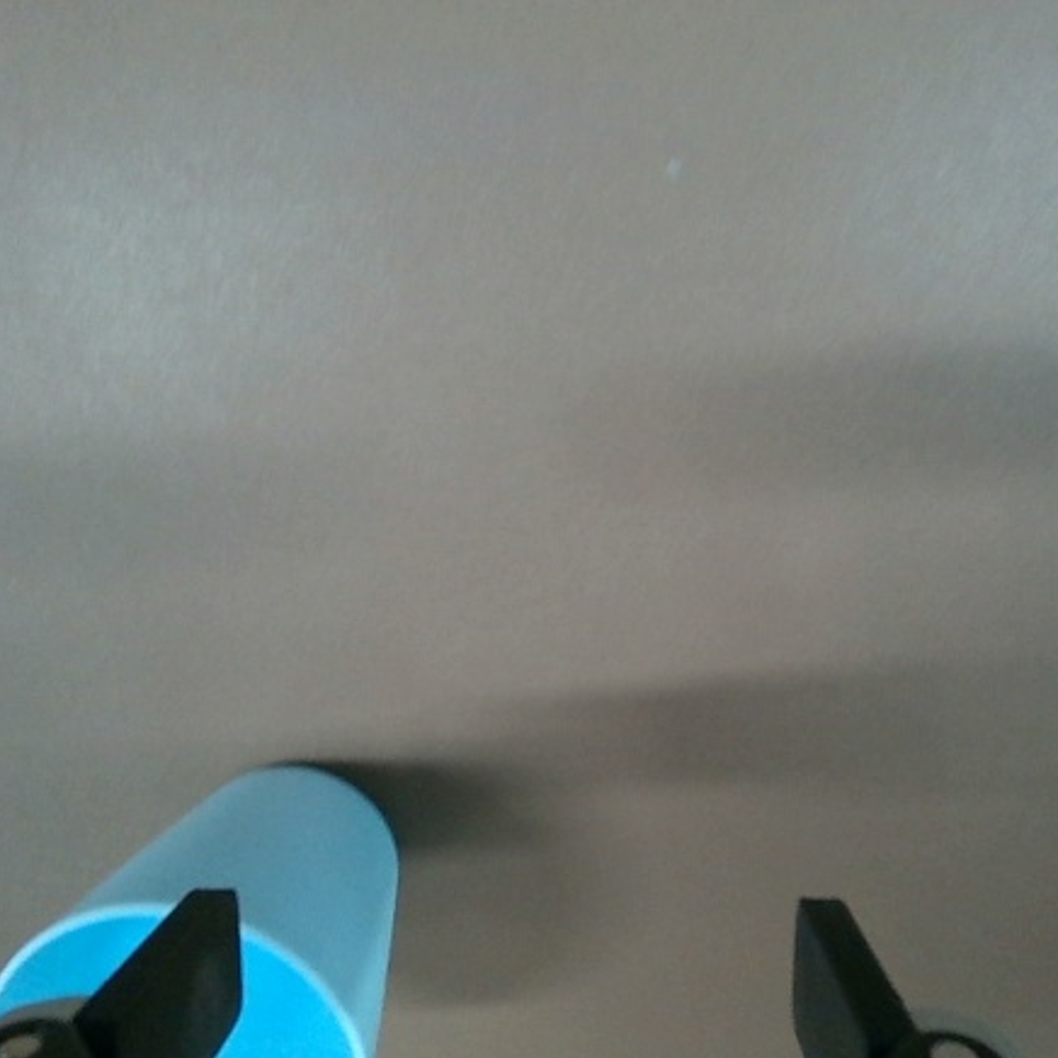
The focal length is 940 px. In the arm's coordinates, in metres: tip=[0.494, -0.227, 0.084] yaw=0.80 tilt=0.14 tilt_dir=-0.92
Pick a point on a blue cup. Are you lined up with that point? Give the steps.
Blue cup: at (287, 838)
Going straight down, the gripper lands at: (546, 747)
Error right in the image ≈ -0.057 m
Error up in the image ≈ -0.005 m
Image right, in the arm's axes = (cos(yaw), sin(yaw)) = (cos(0.80), sin(0.80)) = (0.697, 0.717)
Image up, in the arm's axes = (-sin(yaw), cos(yaw)) = (-0.717, 0.697)
Move = error right × image right + error up × image up = -0.057 × (0.697, 0.717) + (-0.005) × (-0.717, 0.697) = (-0.036, -0.044) m
Goal = tip + move = (0.494, -0.227) + (-0.036, -0.044) = (0.458, -0.271) m
Distance to move = √((-0.036)² + (-0.044)²) = 0.057 m
Lined up (within 0.02 m)? 0.057 ≥ 0.02, so no
